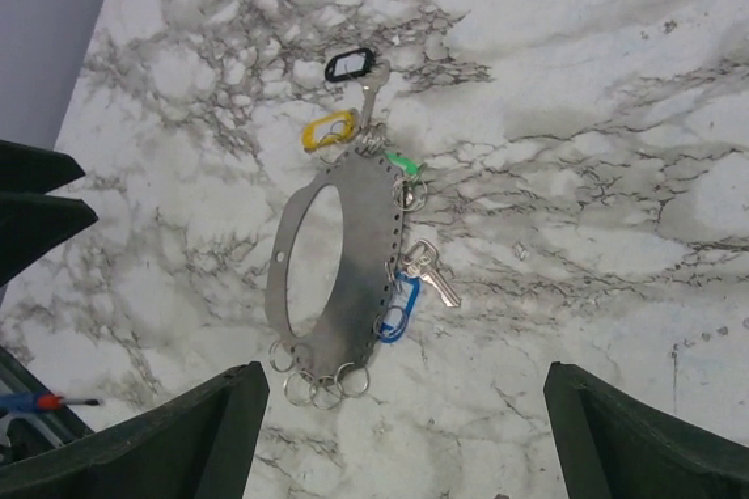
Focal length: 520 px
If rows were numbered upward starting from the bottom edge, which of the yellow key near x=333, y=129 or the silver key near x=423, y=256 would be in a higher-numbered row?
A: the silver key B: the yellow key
B
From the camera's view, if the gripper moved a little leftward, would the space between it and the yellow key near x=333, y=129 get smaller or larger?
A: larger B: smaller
B
